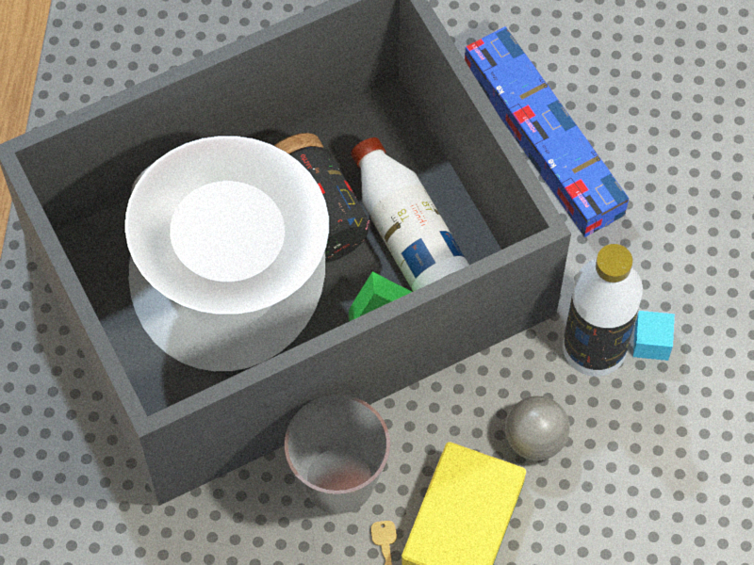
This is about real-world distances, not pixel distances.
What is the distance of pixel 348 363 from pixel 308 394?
0.05 meters

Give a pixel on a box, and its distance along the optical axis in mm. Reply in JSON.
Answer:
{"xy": [546, 132], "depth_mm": 2001}

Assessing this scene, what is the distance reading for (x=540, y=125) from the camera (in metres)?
2.00

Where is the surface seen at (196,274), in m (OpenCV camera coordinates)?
(-0.155, -0.007, 1.847)

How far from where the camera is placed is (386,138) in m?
2.04

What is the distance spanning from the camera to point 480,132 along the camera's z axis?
188.3cm

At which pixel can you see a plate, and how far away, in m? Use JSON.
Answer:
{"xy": [227, 225], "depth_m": 1.871}

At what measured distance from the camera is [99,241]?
6.539 feet

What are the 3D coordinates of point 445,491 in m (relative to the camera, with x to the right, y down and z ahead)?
(0.059, 0.181, 1.860)

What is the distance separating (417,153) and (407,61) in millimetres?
88

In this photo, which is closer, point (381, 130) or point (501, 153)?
point (501, 153)

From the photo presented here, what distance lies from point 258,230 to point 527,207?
9.22 inches

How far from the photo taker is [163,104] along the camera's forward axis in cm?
189.4

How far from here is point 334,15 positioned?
1906 mm

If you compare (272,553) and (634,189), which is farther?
(634,189)

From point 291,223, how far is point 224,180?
7.4cm

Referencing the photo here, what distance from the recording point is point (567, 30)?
209.1cm

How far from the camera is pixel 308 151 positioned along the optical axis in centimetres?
195.8
